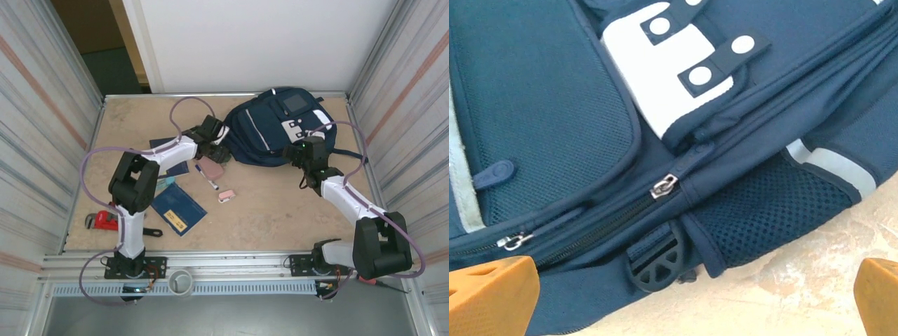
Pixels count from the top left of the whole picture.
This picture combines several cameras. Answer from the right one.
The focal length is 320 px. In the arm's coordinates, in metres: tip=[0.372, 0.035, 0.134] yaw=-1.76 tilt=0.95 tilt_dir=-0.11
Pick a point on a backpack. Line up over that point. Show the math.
Backpack: pixel (542, 88)
Where the gripper would land: (722, 303)
Error right in the image ≈ -0.108 m
Error up in the image ≈ 0.127 m
Image right, in the arm's axes = (cos(yaw), sin(yaw)) = (cos(-1.76), sin(-1.76)) = (-0.188, -0.982)
Image up, in the arm's axes = (-sin(yaw), cos(yaw)) = (0.982, -0.188)
Move = error right * image right + error up * image up = -0.108 * (-0.188, -0.982) + 0.127 * (0.982, -0.188) = (0.145, 0.082) m
Target = tip + move = (0.372, 0.035) + (0.145, 0.082) = (0.517, 0.117) m
Distance to move = sqrt(0.145^2 + 0.082^2) = 0.167 m
Already lined up (within 0.02 m)? 0.167 >= 0.02, so no
